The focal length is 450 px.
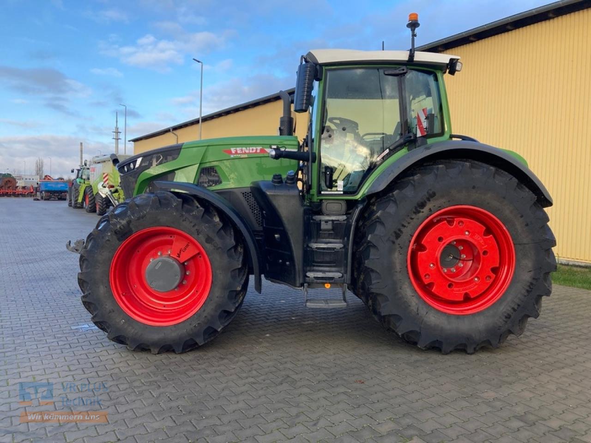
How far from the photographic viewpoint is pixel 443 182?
388cm

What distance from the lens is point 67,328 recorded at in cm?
467

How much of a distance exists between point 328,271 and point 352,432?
160 centimetres

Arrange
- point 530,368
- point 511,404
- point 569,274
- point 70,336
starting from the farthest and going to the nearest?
point 569,274, point 70,336, point 530,368, point 511,404

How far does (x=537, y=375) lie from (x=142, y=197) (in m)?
3.64

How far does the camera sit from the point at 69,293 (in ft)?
20.5

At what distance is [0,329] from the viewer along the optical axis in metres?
4.60

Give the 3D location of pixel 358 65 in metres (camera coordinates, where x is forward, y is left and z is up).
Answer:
(4.18, -0.59, 1.47)

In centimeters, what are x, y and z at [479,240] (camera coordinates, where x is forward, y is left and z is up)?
(401, -165, -17)

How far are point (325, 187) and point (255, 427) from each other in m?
2.28

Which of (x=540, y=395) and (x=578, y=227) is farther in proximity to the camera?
(x=578, y=227)

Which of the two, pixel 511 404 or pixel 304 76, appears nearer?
pixel 511 404

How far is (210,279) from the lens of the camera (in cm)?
393

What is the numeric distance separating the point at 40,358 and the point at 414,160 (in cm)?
365

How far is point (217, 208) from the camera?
4.11 m

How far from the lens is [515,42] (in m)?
9.20

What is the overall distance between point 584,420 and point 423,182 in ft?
6.74

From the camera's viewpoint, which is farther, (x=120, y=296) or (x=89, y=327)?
(x=89, y=327)

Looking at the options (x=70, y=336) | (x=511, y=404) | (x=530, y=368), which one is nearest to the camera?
(x=511, y=404)

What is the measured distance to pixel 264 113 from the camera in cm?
1900

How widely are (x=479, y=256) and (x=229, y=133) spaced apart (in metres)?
20.3

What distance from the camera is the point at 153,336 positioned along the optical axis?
3877 mm

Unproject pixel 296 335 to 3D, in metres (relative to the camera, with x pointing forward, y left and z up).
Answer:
(4.55, -0.01, -1.16)
